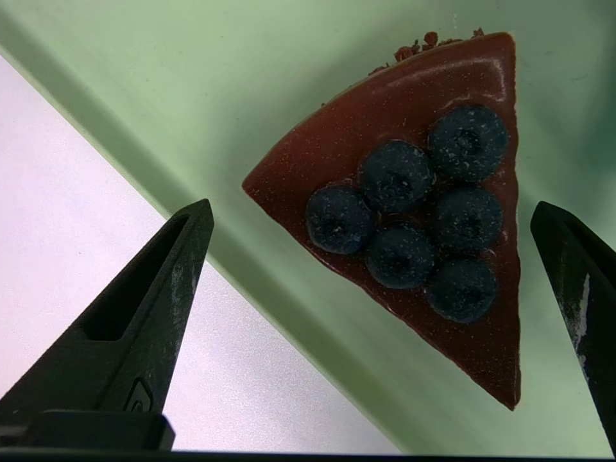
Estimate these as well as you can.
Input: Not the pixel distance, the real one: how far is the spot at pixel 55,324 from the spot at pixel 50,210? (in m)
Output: Around 0.050 meters.
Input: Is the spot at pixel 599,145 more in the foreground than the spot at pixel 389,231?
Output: nope
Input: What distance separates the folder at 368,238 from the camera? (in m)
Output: I can't find the folder in this picture.
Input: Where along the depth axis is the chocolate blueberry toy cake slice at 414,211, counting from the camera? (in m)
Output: Depth: 0.095 meters.
